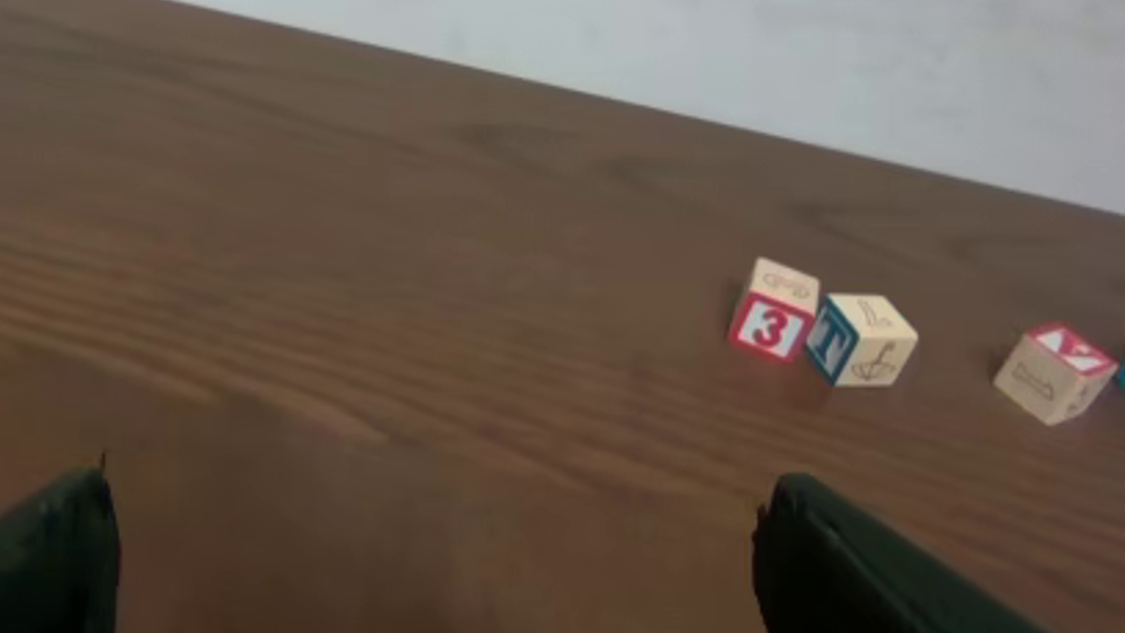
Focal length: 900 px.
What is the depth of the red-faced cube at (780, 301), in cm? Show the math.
Actual size ≈ 3.9 cm
Endpoints: (760, 351), (793, 272)
Apparent size = √((793 − 760)² + (351 − 272)²) = 86 px
Depth = focal length × actual size ÷ apparent size = 900 × 3.9 ÷ 86 = 40.8 cm
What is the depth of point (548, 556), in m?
0.291
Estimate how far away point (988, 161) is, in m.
0.598
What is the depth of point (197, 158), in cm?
46.1
